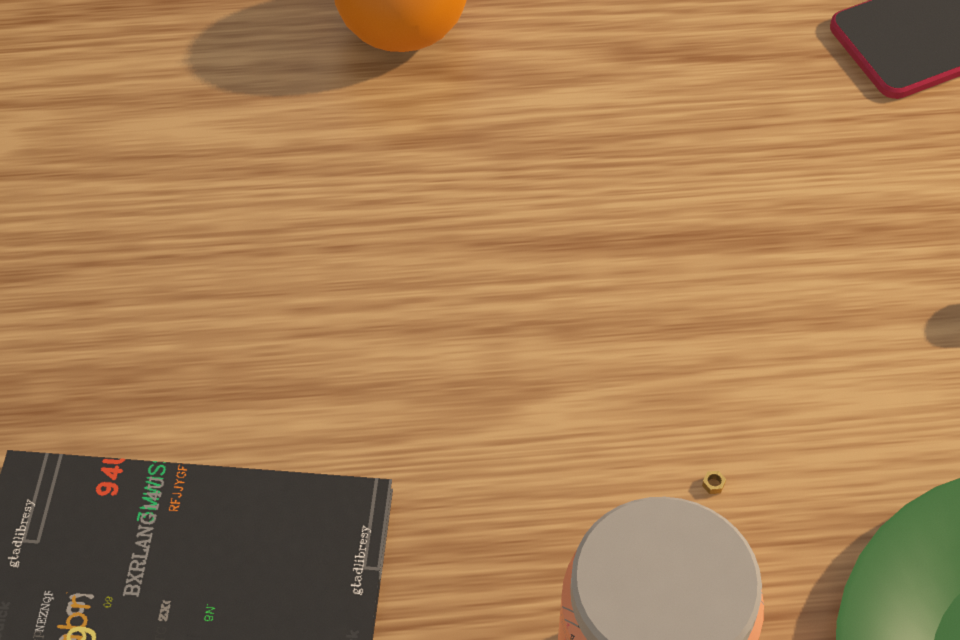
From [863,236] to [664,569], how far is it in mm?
304

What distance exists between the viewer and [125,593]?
761 mm

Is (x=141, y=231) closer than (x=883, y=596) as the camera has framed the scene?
No

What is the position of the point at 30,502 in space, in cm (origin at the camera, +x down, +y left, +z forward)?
(8.6, 21.1, 78.7)

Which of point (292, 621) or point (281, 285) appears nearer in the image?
point (292, 621)

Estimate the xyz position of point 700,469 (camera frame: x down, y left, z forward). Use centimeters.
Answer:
(7.2, -10.6, 80.8)

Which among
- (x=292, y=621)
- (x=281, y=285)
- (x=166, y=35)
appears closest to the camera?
(x=292, y=621)

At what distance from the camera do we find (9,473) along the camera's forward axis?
0.80m

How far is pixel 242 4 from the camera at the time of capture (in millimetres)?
986

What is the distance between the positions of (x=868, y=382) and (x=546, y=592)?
0.653 feet

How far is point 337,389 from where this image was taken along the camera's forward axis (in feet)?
2.74

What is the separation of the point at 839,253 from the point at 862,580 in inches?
7.75

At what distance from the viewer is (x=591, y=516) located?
793 mm

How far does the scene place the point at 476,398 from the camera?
0.83 metres

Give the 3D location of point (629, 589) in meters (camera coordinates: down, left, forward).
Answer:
(0.104, -0.058, 0.648)

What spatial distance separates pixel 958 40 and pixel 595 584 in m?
0.46

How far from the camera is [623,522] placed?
2.178ft

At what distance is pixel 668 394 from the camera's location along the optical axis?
32.75 inches

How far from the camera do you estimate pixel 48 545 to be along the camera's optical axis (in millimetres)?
775

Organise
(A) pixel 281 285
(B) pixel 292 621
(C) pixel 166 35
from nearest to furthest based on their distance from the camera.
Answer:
(B) pixel 292 621, (A) pixel 281 285, (C) pixel 166 35

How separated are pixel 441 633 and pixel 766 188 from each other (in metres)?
0.31

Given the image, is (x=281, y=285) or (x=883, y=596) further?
(x=281, y=285)

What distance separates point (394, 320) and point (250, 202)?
111mm
